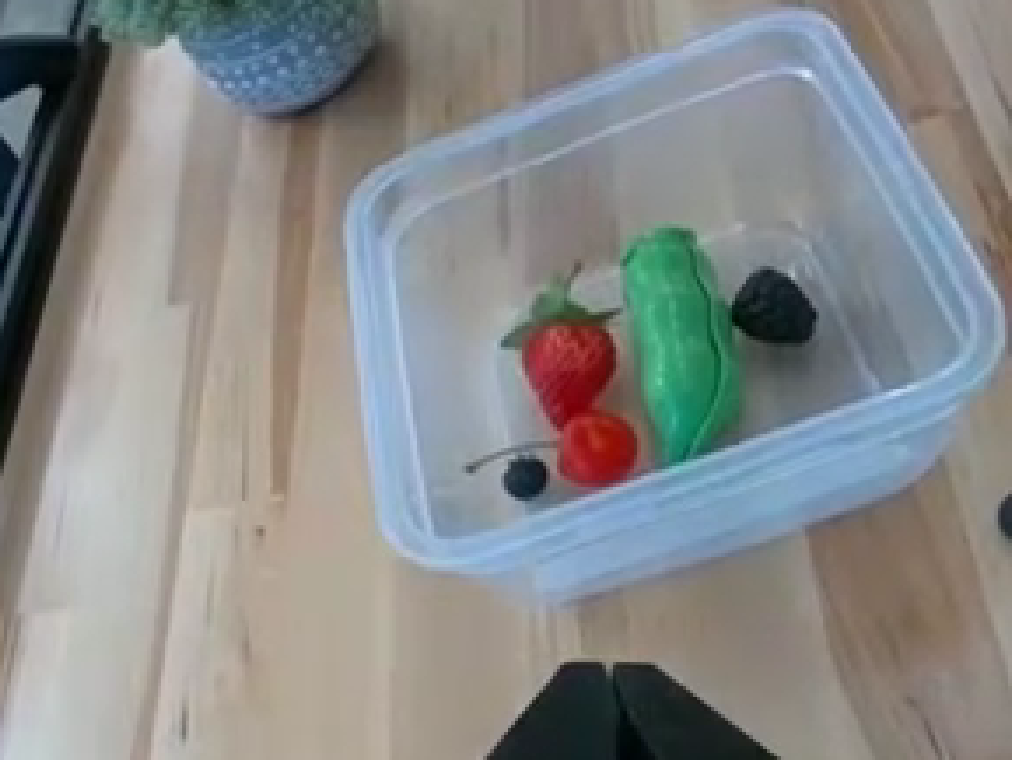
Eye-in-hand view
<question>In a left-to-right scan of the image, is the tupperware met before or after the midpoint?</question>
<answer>after</answer>
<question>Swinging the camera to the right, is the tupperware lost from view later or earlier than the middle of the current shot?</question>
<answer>later</answer>
